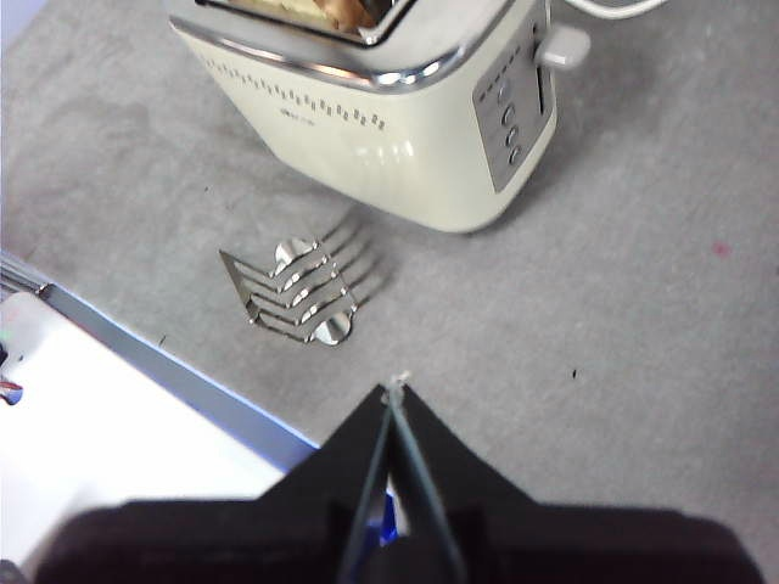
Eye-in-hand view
### from the fingertips, is the rack located at [298, 292] under 600 mm away
yes

### Determine the displacement, expressed in the gripper frame, that brings the fingertips to the button located at [562, 49]. (in millimetres)
95 to the right, 87 up, 232 forward

